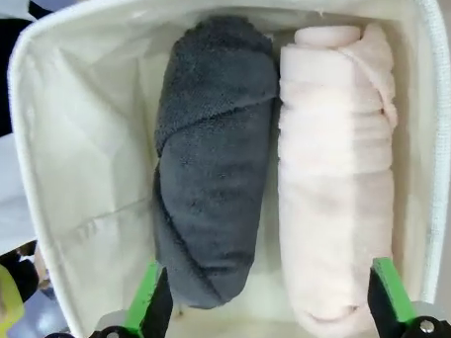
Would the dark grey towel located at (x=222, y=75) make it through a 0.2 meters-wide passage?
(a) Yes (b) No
a

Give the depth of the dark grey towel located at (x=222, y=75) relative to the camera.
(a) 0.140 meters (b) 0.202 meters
b

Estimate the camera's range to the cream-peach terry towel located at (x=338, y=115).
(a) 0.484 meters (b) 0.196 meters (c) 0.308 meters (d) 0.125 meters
b

